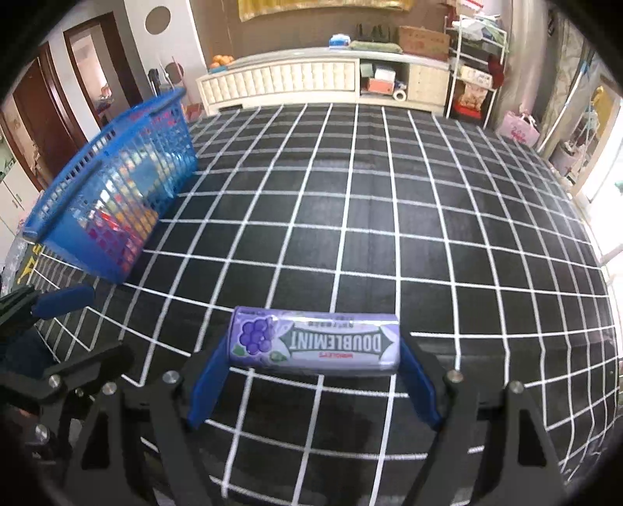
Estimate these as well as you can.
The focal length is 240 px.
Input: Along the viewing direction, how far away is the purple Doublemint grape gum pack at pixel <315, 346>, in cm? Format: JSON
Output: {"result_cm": 10.4}
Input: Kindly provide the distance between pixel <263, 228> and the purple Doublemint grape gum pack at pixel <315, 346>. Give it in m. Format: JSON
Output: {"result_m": 0.173}
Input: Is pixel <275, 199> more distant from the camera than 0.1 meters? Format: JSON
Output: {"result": true}
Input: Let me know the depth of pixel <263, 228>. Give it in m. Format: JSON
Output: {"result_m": 0.250}
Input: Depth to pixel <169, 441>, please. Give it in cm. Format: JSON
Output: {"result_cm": 4.3}
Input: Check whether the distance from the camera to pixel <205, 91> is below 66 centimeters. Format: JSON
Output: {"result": false}
